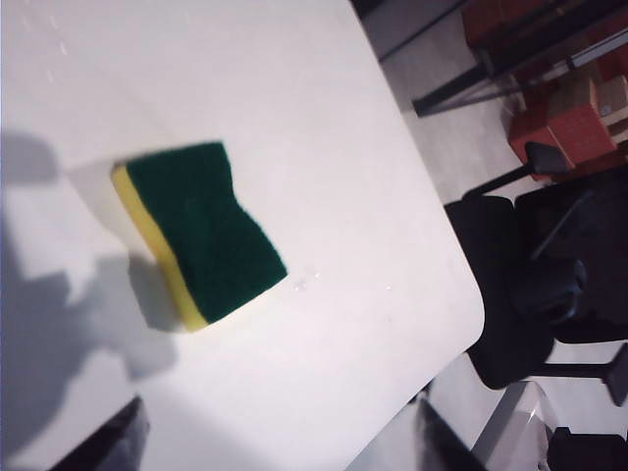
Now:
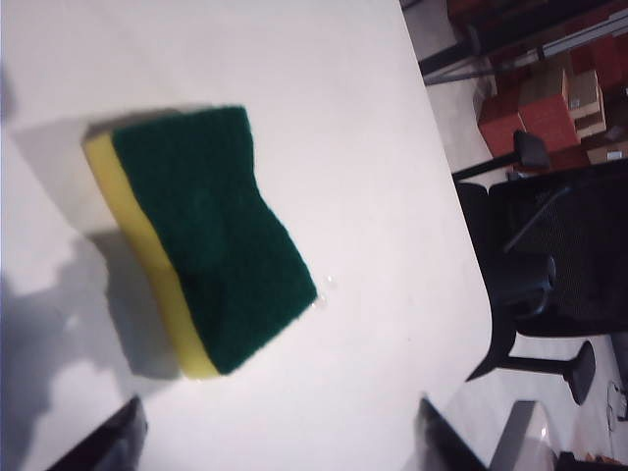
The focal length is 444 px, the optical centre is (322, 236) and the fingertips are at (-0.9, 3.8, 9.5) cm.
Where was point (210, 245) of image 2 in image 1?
[198, 236]
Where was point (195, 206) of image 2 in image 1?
[186, 210]
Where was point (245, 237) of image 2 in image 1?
[225, 231]
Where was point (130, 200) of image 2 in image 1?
[141, 208]
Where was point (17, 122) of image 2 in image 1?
[67, 164]
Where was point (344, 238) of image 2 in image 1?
[322, 237]
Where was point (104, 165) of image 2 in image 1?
[124, 187]
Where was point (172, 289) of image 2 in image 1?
[172, 267]
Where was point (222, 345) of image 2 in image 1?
[207, 302]
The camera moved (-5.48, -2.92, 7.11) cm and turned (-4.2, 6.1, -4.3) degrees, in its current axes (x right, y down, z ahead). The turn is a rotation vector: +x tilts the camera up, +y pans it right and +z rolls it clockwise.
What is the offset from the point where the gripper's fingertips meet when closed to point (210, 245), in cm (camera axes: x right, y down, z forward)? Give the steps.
In image 1: (198, 236)
Lens distortion: small
Corrected for the turn = (198, 236) rotated by (4.2, -6.1, 4.3) degrees = (146, 191)
Parallax in x = 146 - 210 = -64 px
Pixels from centre = 146 - 322 = -176 px
Depth = (focal length · move right - pixels from centre · move ahead) / parallax = (444 · (-5.48) - (-176) · 7.11) / (-64) = (-2433.12 - (-1251.36)) / (-64) = -1181.76 / (-64) = 18.5 cm
Right of the camera = (x - centre x) · depth / focal length = (210 - 322) · 18.5 / 444 = -4.7 cm
Down from the camera = (y - centre y) · depth / focal length = (245 - 236) · 18.5 / 444 = 0.4 cm
From the fingertips = (right, down, depth) - fingertips = (-4.7, 0.4, 18.5) - (-0.9, 3.8, 9.5) = (-3.8, -3.4, 9.0) cm
Is that point where the fingertips would close? no
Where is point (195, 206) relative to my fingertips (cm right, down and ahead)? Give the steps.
In image 1: (186, 210)
Lens distortion: small
Corrected for the turn = (186, 210) rotated by (4.2, -6.1, 4.3) degrees = (135, 163)
Parallax in x = 135 - 195 = -60 px
Pixels from centre = 135 - 322 = -187 px
Depth = (focal length · move right - pixels from centre · move ahead) / parallax = (444 · (-5.48) - (-187) · 7.11) / (-60) = (-2433.12 - (-1329.57)) / (-60) = -1103.55 / (-60) = 18.4 cm
Right of the camera = (x - centre x) · depth / focal length = (195 - 322) · 18.4 / 444 = -5.3 cm
Down from the camera = (y - centre y) · depth / focal length = (206 - 236) · 18.4 / 444 = -1.2 cm
From the fingertips = (right, down, depth) - fingertips = (-5.3, -1.2, 18.4) - (-0.9, 3.8, 9.5) = (-4.4, -5.0, 8.9) cm
Is that point where the fingertips would close? no
